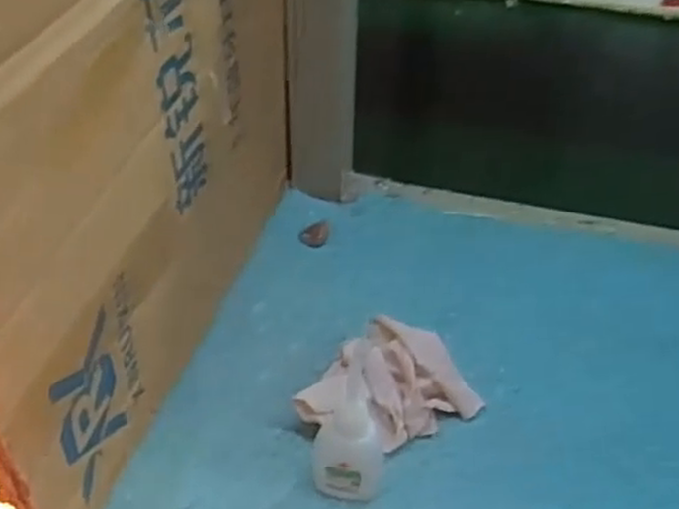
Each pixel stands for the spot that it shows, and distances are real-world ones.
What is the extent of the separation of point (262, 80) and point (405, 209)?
15.3cm

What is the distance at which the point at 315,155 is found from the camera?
1.853 ft

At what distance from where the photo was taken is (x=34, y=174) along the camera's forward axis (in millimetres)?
268

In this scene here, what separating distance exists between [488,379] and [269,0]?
262 mm

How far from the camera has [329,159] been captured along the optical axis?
1.837ft

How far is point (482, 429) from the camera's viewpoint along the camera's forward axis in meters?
0.423

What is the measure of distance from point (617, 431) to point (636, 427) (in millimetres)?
12

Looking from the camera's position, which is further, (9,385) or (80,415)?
(80,415)

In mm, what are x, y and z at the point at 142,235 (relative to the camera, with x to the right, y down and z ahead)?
(-91, -8, 360)

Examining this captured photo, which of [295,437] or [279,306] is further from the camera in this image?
[279,306]

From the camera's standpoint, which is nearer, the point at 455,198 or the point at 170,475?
the point at 170,475

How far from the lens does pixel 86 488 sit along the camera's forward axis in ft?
1.155

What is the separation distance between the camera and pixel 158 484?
0.392m

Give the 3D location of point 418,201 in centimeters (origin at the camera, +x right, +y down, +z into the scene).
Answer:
(6.1, -4.0, 58.7)

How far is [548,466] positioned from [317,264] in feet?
0.679

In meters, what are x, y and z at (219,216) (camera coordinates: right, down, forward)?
(-0.070, -0.022, 0.461)

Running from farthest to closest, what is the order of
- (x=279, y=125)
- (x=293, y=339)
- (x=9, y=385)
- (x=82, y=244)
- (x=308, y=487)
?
(x=279, y=125) > (x=293, y=339) > (x=308, y=487) > (x=82, y=244) > (x=9, y=385)

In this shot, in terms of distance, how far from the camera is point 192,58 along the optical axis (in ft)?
1.241

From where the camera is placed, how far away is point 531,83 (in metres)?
0.956

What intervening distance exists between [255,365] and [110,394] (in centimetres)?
11.0

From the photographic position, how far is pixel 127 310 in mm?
363

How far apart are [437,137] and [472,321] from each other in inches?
20.19

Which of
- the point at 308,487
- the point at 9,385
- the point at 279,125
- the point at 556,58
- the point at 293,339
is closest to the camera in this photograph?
the point at 9,385
